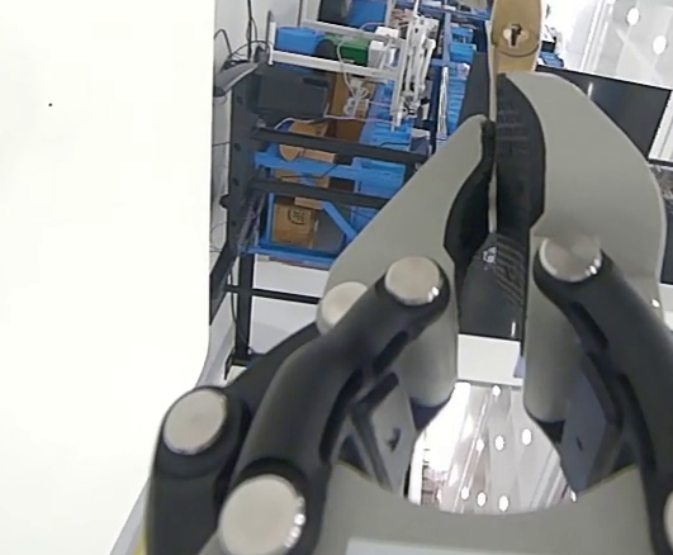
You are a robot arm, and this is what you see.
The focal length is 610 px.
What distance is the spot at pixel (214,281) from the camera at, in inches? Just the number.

113.5

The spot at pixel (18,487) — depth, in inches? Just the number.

15.9

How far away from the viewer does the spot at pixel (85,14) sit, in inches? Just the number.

12.5

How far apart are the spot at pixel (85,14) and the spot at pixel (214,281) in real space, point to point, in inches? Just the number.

102.2

